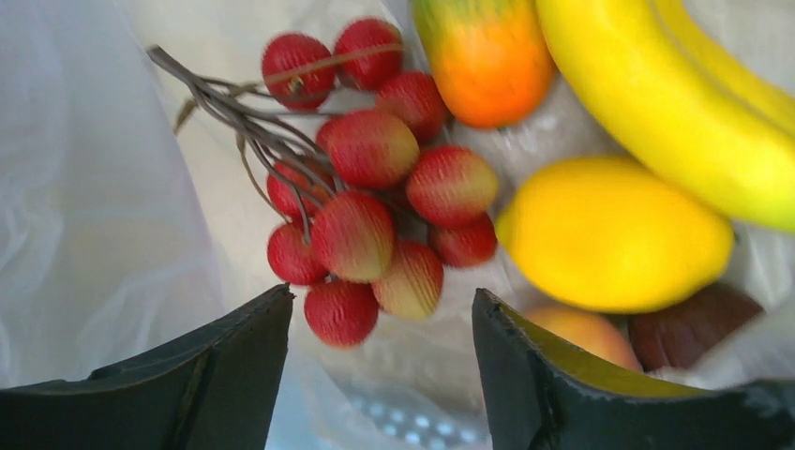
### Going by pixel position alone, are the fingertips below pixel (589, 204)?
yes

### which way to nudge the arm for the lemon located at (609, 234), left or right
right

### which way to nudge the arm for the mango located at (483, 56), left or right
right

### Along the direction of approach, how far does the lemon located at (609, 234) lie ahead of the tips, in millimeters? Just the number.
23

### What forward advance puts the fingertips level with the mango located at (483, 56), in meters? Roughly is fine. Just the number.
0.08

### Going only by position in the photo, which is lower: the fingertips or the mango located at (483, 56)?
the fingertips

